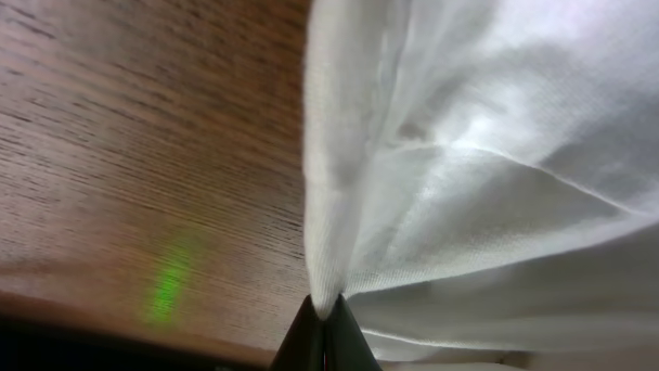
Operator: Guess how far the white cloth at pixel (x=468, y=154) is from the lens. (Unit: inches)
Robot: I'd say 2.9 inches.
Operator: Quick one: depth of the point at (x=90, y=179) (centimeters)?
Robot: About 7.7 centimeters.
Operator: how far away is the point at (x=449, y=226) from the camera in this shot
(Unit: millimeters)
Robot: Close to 88 millimeters.
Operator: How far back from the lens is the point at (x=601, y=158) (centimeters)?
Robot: It's about 7.3 centimeters away.
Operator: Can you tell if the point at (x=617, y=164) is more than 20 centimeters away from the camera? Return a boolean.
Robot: False
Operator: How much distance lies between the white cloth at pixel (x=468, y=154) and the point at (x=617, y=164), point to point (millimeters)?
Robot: Roughly 32 millimeters.
